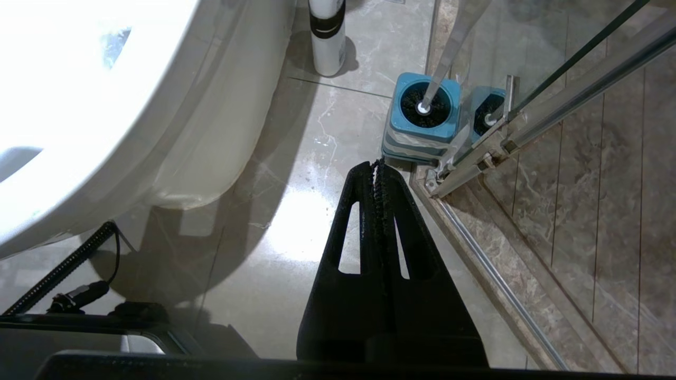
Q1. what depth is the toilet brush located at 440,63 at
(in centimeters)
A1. 39 centimeters

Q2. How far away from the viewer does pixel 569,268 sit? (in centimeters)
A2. 60 centimeters

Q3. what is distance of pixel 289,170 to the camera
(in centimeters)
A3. 67 centimeters

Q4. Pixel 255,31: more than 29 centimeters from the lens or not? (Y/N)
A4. Y

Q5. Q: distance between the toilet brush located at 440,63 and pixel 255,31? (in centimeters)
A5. 32 centimeters

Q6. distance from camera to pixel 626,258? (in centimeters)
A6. 61 centimeters

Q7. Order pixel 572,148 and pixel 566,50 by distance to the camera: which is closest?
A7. pixel 566,50

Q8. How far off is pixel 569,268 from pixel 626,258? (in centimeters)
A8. 12 centimeters

